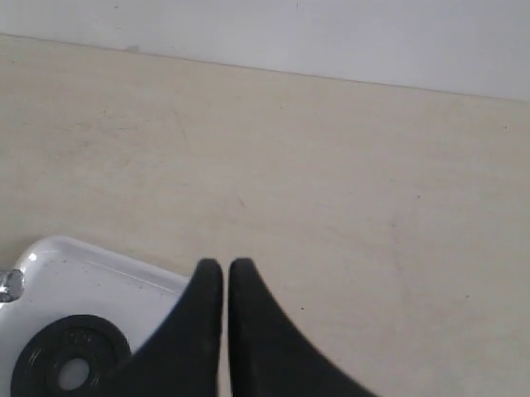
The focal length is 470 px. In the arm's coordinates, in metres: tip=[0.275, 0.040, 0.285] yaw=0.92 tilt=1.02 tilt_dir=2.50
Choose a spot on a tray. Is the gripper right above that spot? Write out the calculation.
Tray: at (54, 262)
Going straight down, the gripper lands: below the image
Offset right in the image: about -0.164 m
Offset up in the image: about 0.150 m
Image right, in the arm's axes = (cos(yaw), sin(yaw)) = (cos(0.92), sin(0.92)) = (0.606, 0.796)
Image up, in the arm's axes = (-sin(yaw), cos(yaw)) = (-0.796, 0.606)
Move = offset right * image right + offset up * image up = -0.164 * (0.606, 0.796) + 0.150 * (-0.796, 0.606) = (-0.219, -0.040) m
Target = tip + move = (0.275, 0.040) + (-0.219, -0.040) = (0.056, 0.000) m
Length of the move = sqrt((-0.219)^2 + (-0.040)^2) = 0.223 m
Lined up (within 0.02 m)? 0.223 >= 0.02, so no
